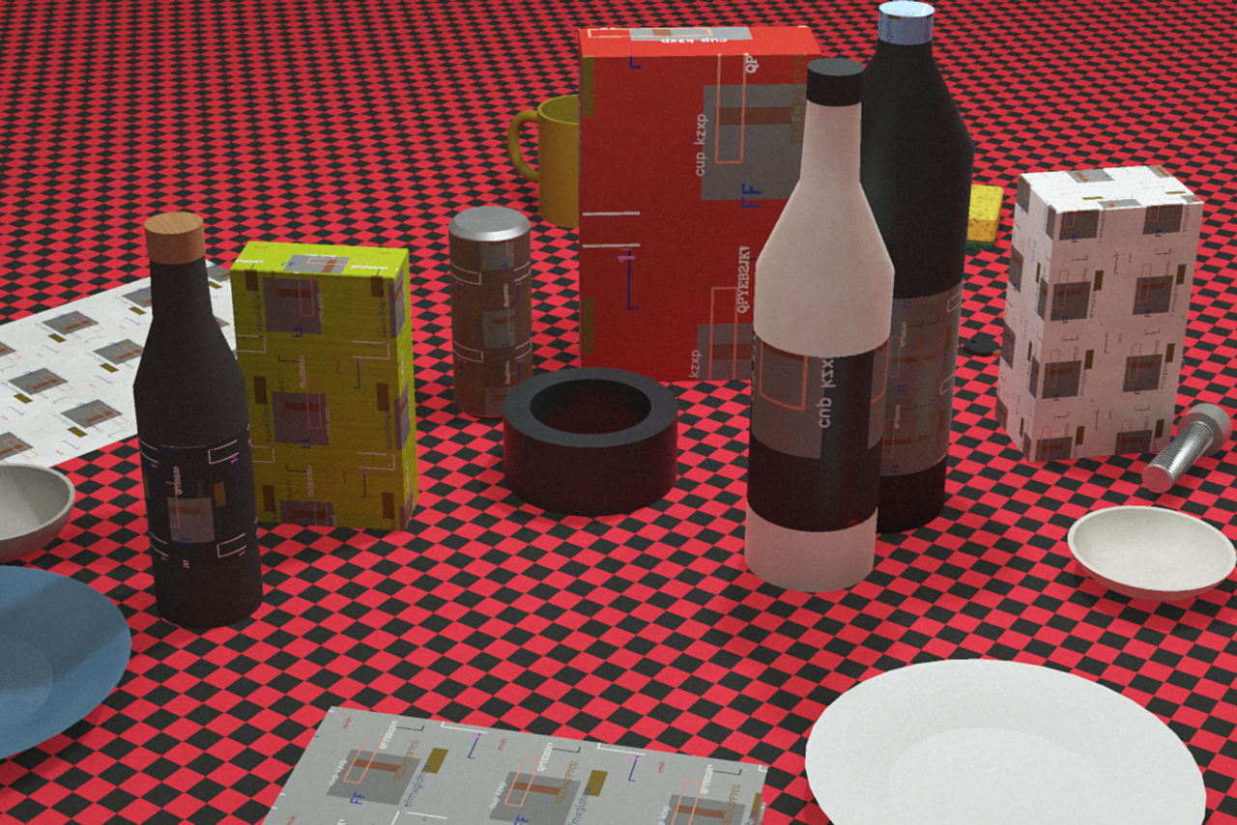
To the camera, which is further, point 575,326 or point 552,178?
point 552,178

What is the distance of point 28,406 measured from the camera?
4.642ft

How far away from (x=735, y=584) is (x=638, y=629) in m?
0.07

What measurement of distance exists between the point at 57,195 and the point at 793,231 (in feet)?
2.76

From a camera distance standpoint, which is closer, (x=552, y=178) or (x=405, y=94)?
(x=552, y=178)

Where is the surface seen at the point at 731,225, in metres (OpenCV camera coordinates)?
(0.075, -0.124, 1.403)

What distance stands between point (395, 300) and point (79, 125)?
816 mm

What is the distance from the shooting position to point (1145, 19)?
221.9cm

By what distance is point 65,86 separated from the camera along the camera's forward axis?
2.00m

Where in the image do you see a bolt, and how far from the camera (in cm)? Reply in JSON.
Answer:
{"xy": [1189, 445], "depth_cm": 132.6}

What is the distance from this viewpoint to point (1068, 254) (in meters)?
1.29

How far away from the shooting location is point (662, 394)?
1330 millimetres

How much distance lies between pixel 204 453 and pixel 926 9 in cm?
46.3

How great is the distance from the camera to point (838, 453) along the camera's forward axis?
46.20 inches

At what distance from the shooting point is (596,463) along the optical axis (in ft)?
4.17

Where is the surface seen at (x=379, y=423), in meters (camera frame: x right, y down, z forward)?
(-0.140, 0.007, 1.239)

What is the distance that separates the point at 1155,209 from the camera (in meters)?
1.28
